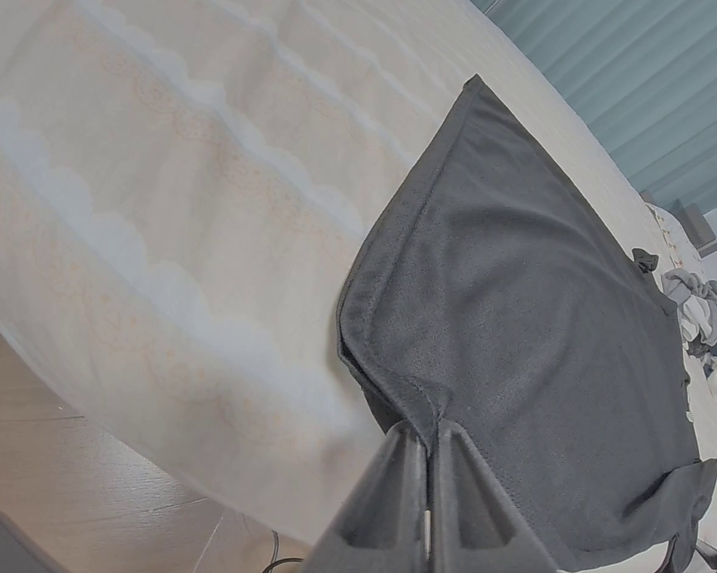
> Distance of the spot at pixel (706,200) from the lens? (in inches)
It's 43.8 in away.
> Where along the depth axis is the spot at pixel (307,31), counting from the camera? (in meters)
Maybe 0.195 m.
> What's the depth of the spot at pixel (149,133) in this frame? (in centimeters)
Estimated at 11.2 cm.
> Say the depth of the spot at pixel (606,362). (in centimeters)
Roughly 21.2 cm.
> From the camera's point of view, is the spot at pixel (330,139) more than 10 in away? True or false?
False
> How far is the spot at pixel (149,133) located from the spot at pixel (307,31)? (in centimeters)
That's roughly 15.9 cm.
